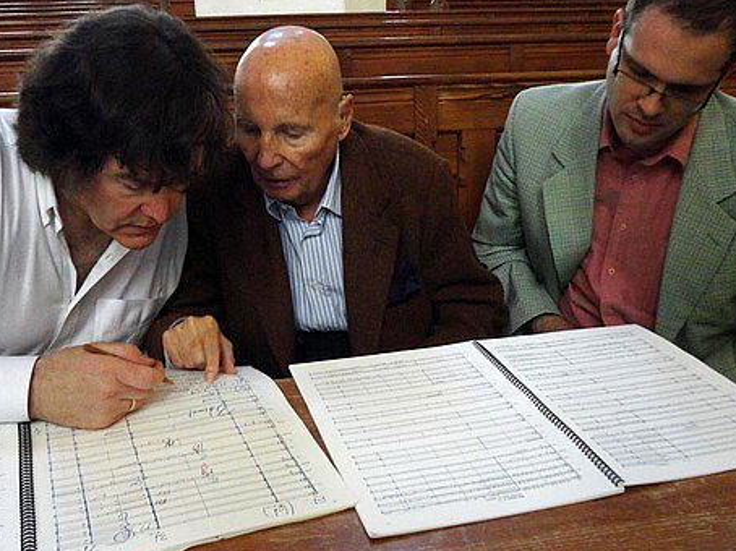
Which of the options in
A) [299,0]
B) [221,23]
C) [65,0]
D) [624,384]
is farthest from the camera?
[65,0]

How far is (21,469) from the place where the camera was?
3.24 ft

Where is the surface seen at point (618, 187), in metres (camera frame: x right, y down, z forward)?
(0.59, -0.21, 1.88)

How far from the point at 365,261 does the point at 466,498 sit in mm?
821

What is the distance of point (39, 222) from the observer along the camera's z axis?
4.54 feet

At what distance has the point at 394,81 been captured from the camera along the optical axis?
7.77 ft

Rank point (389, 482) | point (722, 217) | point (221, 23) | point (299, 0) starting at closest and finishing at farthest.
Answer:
point (389, 482) < point (722, 217) < point (221, 23) < point (299, 0)

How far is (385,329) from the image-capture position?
176 cm

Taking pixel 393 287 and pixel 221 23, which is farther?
pixel 221 23

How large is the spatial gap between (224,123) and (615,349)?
0.79 meters

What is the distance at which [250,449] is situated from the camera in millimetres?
1043

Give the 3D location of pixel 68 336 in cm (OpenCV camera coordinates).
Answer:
(-59, 12, 150)

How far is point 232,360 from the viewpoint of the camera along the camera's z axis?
131 cm

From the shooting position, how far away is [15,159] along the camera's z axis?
136 centimetres

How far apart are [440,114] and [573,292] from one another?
783 millimetres

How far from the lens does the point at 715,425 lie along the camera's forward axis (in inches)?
44.9

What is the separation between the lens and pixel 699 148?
1783 mm

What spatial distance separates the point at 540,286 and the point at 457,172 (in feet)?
2.17

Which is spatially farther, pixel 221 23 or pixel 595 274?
pixel 221 23

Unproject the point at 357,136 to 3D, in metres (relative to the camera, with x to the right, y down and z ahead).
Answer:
(-0.02, -0.31, 1.76)

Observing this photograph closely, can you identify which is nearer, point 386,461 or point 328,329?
point 386,461

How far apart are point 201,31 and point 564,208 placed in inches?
112

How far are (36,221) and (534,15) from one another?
5062mm
